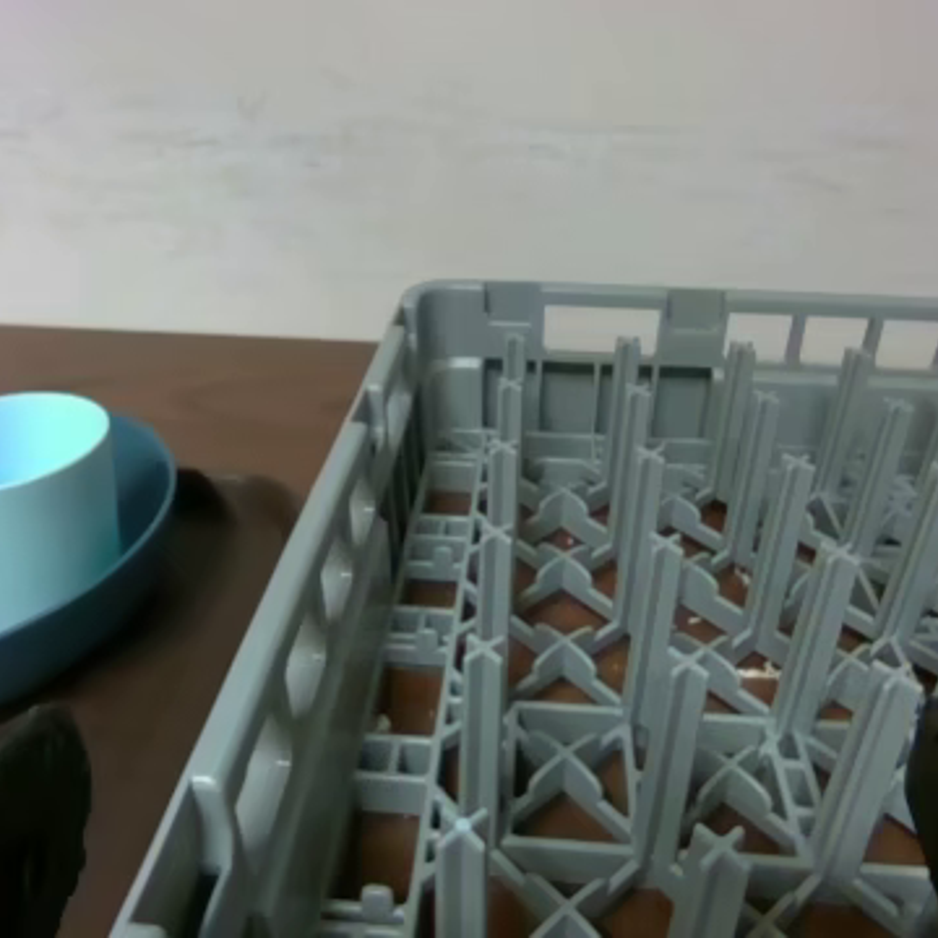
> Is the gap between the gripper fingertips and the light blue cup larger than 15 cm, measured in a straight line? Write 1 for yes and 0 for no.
1
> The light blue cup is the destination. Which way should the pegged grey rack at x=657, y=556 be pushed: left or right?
Left
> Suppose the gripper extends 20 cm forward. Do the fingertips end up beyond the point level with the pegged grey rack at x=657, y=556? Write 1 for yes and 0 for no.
1
